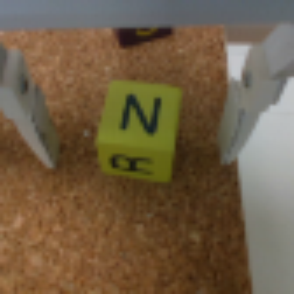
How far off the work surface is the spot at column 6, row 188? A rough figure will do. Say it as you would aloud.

zero centimetres

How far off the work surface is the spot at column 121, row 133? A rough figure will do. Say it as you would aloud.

three centimetres

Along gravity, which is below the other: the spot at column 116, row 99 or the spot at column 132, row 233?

the spot at column 132, row 233

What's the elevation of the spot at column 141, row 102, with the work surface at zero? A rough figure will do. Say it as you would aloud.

three centimetres

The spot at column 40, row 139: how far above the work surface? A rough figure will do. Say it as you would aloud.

two centimetres

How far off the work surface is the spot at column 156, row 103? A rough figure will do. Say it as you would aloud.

three centimetres

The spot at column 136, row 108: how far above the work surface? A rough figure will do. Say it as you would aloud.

three centimetres

